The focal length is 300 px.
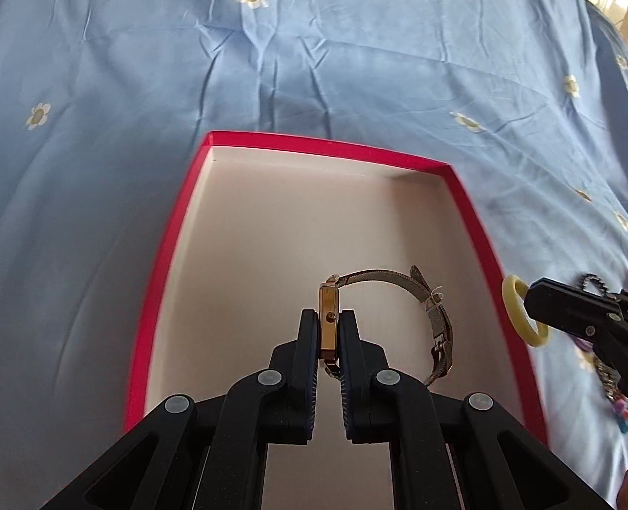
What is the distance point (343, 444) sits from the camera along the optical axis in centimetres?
13.1

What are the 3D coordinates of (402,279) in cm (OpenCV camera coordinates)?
(4.2, 1.2, 13.8)

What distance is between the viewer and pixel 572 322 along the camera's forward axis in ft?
0.320

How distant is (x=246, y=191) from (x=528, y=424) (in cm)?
25.1

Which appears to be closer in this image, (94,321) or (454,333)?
(94,321)

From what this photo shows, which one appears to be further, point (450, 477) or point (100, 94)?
point (100, 94)

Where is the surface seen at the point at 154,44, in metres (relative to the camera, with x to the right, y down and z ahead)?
(-0.201, -0.256, 0.267)

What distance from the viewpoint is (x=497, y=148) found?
0.306 metres

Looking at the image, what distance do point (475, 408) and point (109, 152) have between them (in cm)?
33.6

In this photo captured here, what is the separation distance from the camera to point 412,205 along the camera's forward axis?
0.238 m

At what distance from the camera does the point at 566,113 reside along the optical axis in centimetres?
37.4

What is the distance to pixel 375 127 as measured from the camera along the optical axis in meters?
0.279

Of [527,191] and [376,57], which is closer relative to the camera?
[527,191]

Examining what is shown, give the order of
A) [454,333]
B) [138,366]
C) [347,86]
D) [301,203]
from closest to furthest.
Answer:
1. [138,366]
2. [454,333]
3. [301,203]
4. [347,86]

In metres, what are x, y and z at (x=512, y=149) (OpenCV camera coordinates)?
(0.253, -0.133, 0.308)

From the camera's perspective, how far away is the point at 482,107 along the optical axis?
0.349 metres

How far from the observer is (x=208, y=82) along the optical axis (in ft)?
0.969

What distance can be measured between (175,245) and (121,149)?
0.575 feet

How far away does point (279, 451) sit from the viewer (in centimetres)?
12.5

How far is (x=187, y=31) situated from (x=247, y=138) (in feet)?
0.696

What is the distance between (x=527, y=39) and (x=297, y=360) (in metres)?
0.617

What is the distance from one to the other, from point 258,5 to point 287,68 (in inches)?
3.78

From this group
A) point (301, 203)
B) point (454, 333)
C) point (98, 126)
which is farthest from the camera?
point (98, 126)
